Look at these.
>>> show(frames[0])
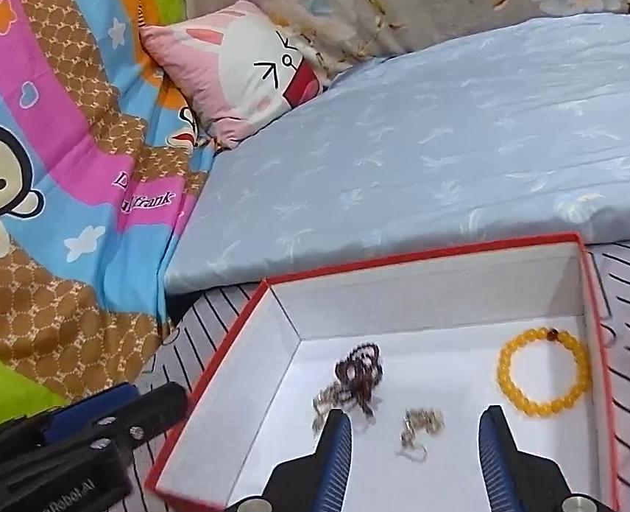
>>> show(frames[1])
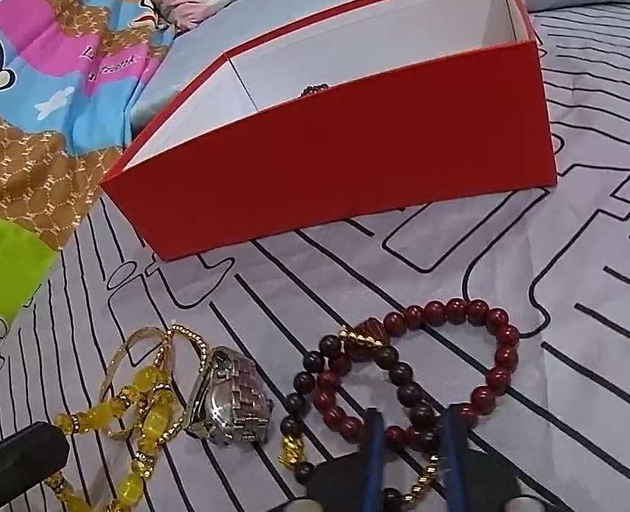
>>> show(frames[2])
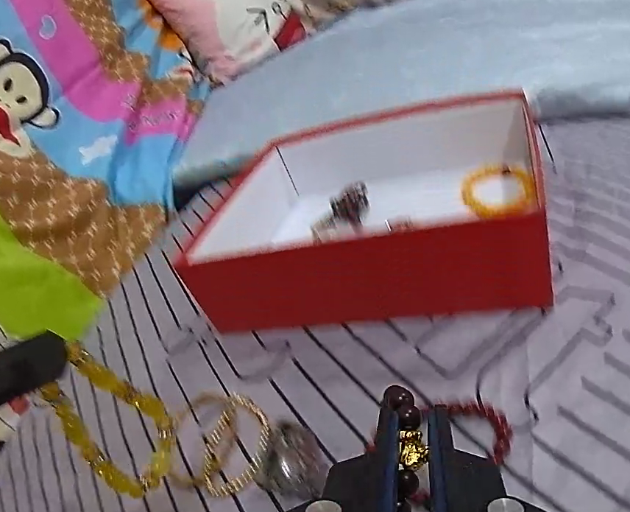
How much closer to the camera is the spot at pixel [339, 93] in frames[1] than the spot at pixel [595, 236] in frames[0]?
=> 13.7 cm
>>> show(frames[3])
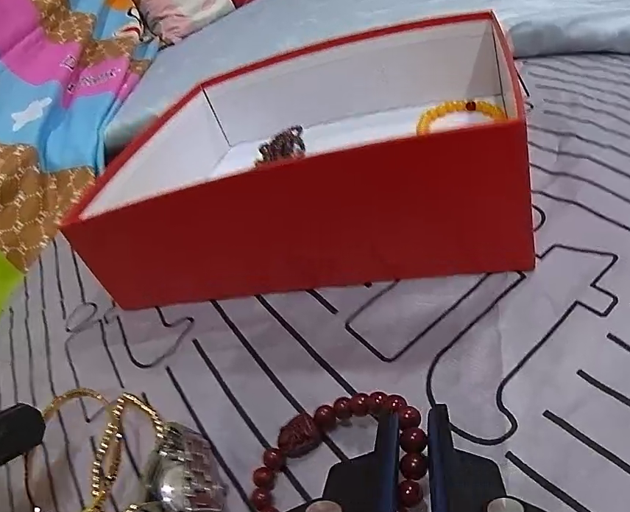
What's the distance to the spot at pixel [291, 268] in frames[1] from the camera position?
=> 21.2 cm
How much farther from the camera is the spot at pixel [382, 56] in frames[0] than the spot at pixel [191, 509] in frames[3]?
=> 95.2 cm
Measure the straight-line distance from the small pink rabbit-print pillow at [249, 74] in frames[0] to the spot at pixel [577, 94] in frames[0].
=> 67.6 cm
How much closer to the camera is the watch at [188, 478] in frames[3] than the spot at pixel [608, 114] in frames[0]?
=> 28.9 cm
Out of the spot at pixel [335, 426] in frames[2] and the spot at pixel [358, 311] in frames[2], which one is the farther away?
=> The spot at pixel [358, 311] in frames[2]
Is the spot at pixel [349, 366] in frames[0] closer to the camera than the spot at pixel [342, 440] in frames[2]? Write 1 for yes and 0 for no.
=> 0
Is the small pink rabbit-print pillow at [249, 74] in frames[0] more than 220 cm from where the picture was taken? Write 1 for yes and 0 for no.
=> 0
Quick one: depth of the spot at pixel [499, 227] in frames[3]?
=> 15.8 cm
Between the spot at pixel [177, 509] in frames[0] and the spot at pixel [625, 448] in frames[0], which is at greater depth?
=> The spot at pixel [177, 509] in frames[0]
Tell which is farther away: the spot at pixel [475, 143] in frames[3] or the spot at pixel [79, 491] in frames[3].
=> The spot at pixel [79, 491] in frames[3]
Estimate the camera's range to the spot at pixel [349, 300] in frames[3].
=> 19.3 cm
